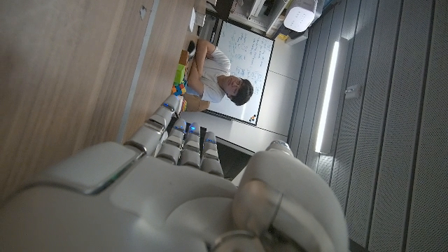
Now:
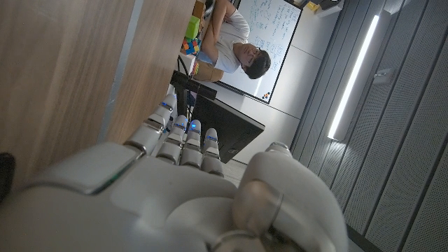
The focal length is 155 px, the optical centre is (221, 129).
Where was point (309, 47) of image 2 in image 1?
[285, 70]
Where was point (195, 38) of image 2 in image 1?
[182, 81]
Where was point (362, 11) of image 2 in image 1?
[325, 38]
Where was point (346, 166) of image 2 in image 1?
[336, 179]
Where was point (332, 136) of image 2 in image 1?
[319, 150]
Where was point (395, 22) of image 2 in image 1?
[352, 46]
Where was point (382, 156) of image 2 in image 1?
[367, 165]
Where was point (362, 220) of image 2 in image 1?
[362, 231]
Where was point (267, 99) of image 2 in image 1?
[253, 121]
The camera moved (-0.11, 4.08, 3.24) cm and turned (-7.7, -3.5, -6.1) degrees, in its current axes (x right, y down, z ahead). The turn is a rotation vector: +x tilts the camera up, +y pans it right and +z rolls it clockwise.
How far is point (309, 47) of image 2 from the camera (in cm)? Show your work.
Match in image 1: (285, 70)
Lens distortion: small, but non-square pixels can throw off triangulation
Estimated depth: about 225.8 cm
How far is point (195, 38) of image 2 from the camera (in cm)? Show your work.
Match in image 1: (182, 81)
Lens distortion: small, but non-square pixels can throw off triangulation
Estimated depth: about 62.0 cm
